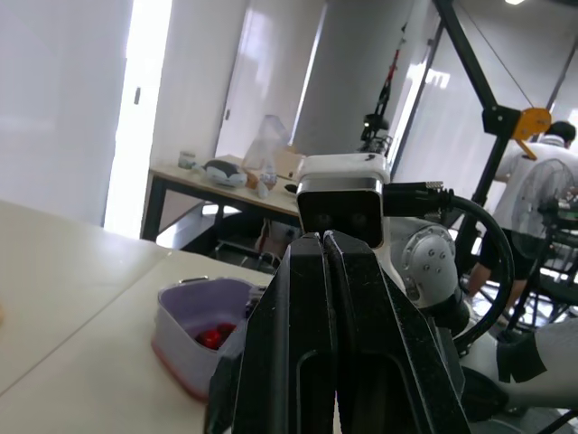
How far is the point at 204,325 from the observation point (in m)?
0.491

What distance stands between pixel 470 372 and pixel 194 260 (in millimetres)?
550

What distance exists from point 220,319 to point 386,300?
48.0 cm

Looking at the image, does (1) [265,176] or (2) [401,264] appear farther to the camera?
(1) [265,176]

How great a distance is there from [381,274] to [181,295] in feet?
1.422

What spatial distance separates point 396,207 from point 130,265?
0.568 metres

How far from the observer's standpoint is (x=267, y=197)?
1.417 m

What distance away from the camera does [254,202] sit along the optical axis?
4.368 feet

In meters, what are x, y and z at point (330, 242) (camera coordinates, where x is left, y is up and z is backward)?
(-0.010, -0.006, -0.085)

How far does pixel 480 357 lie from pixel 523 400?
4.9 cm

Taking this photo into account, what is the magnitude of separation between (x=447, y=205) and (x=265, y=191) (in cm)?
124.5

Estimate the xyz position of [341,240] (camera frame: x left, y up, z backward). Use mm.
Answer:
(-12, -5, -83)

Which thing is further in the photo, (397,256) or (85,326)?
(85,326)

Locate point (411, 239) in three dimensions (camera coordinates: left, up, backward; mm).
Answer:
(-96, -17, -279)

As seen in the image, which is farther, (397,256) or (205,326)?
(205,326)

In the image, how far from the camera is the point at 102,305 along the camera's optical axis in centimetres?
49.2

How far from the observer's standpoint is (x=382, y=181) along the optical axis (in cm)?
17.6

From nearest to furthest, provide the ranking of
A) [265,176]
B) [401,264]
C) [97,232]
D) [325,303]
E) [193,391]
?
[325,303], [401,264], [193,391], [97,232], [265,176]

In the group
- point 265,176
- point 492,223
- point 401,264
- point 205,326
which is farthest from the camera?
point 265,176

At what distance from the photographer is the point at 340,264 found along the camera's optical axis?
7.3cm

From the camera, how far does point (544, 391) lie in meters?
0.293

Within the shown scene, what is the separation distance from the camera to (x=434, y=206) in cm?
17.1

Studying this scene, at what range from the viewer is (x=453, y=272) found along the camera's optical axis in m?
0.287
